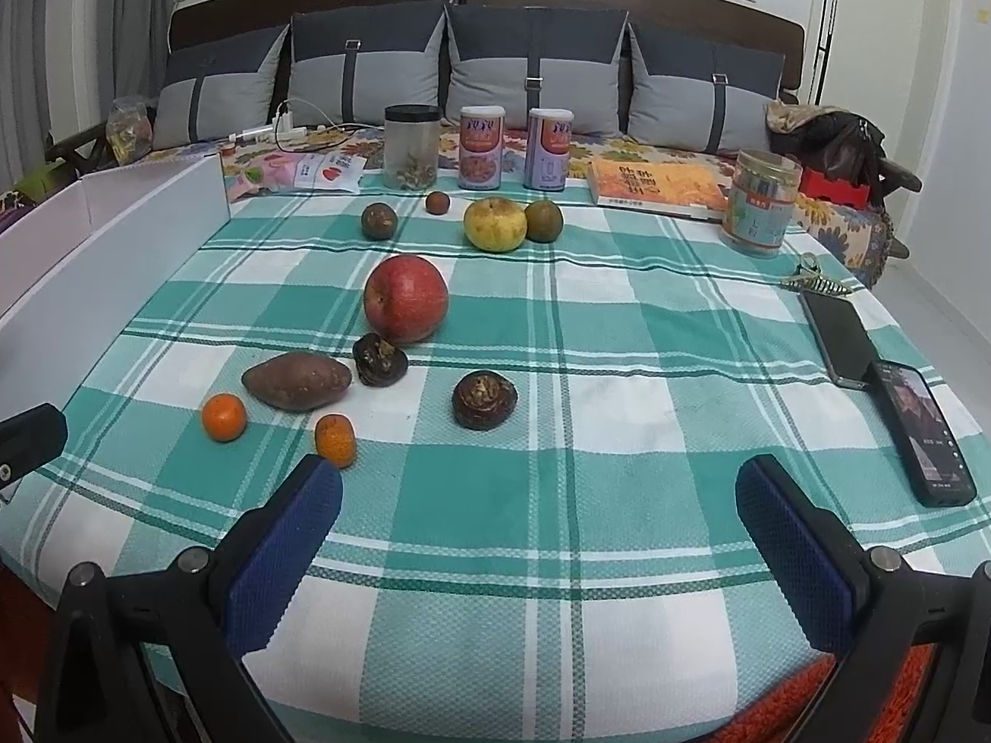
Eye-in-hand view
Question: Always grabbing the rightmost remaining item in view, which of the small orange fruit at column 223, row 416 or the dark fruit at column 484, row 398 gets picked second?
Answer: The small orange fruit

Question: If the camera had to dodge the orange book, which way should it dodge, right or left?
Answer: Left

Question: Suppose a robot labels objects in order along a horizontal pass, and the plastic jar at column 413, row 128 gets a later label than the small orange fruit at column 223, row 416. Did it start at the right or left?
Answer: Left

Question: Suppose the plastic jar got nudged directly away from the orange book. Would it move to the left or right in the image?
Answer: Left

